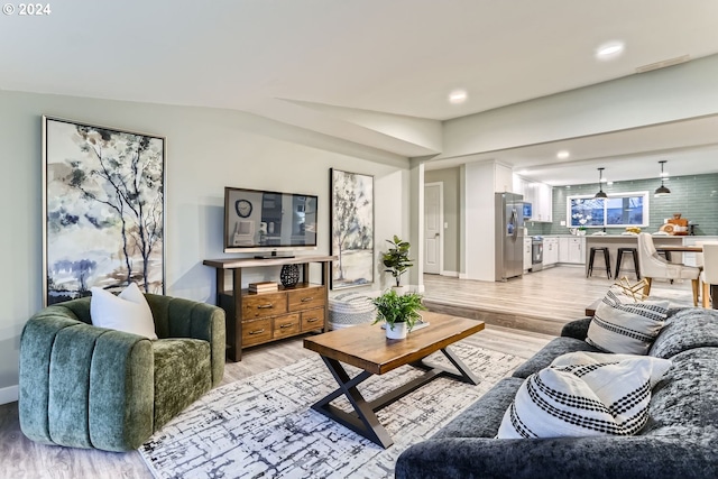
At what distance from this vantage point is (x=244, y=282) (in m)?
3.81

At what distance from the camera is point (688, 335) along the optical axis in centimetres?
159

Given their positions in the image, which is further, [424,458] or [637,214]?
[637,214]

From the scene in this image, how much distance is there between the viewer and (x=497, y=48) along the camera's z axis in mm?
2939

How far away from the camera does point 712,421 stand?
32.6 inches

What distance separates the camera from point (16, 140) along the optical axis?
2539mm

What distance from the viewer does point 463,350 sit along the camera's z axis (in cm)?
345

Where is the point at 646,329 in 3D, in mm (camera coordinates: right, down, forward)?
(1600, 499, 2016)

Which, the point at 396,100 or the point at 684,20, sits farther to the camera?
the point at 396,100

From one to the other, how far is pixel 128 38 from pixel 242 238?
189 cm

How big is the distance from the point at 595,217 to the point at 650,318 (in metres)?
9.64

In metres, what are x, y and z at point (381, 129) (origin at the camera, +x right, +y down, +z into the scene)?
(0.28, -1.35, 4.46)

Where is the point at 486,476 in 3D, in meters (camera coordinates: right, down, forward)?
(0.31, 0.57, 0.87)

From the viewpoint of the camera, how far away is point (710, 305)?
4227mm

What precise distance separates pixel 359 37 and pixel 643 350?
255 centimetres

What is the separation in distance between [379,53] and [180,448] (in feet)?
9.39

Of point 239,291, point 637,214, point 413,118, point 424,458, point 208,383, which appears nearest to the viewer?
point 424,458

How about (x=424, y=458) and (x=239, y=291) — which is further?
(x=239, y=291)

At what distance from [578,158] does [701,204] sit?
4.56m

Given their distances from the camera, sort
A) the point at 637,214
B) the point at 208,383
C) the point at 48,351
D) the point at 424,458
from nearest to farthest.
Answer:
1. the point at 424,458
2. the point at 48,351
3. the point at 208,383
4. the point at 637,214

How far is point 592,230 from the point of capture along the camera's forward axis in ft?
33.5

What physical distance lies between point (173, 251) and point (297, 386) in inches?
66.5

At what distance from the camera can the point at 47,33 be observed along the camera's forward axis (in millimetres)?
1884
